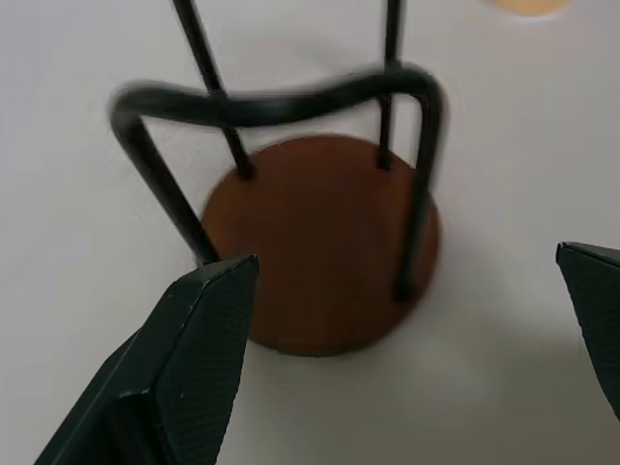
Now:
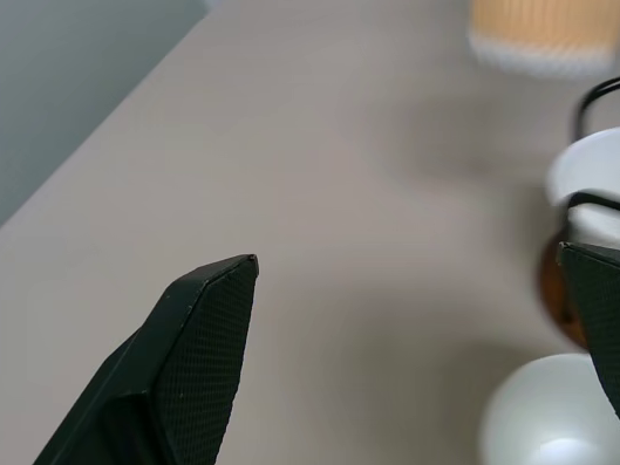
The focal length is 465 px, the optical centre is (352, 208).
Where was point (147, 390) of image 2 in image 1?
on the gripper
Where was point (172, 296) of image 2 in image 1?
on the gripper
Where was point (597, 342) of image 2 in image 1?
on the gripper
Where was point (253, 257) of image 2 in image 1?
on the gripper
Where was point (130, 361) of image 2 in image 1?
on the gripper
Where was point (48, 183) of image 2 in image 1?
out of view
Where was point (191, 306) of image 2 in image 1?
on the gripper
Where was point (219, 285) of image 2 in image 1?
on the gripper
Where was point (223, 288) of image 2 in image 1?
on the gripper
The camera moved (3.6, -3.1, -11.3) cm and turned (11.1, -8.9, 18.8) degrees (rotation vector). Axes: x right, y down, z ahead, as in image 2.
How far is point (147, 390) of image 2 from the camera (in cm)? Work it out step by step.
In image 1: it moves with the camera, so can't triangulate
Depth ≈ 5.8 cm
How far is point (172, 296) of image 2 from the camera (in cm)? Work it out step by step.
In image 1: it moves with the camera, so can't triangulate
Depth ≈ 7.6 cm
